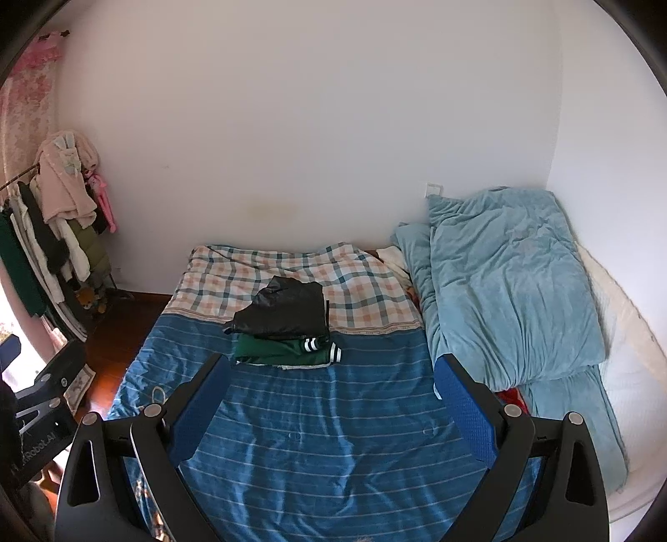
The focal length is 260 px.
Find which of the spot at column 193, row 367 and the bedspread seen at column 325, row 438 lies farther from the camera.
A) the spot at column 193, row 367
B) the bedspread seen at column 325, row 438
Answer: A
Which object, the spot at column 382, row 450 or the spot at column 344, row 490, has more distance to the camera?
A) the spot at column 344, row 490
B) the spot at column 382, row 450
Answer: B
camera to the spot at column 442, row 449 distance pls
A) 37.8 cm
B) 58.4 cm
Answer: B
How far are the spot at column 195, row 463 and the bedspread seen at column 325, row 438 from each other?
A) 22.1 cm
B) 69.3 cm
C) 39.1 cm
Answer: C
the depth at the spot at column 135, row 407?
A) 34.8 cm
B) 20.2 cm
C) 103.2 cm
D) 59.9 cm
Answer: D
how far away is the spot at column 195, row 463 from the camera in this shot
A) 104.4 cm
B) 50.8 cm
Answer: B
